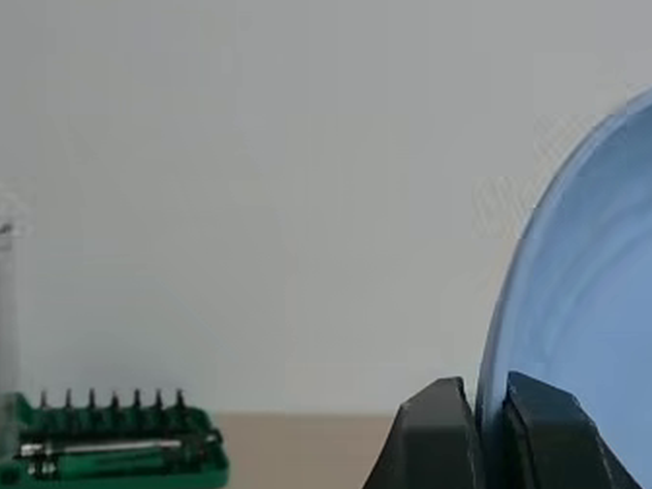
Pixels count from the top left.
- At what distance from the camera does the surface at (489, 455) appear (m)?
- 0.082 m
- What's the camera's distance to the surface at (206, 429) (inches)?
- 22.7 in
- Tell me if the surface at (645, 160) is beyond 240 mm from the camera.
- no
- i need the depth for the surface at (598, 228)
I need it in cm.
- 13.7 cm
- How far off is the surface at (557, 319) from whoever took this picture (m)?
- 0.126 m
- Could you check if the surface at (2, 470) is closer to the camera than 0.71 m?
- yes
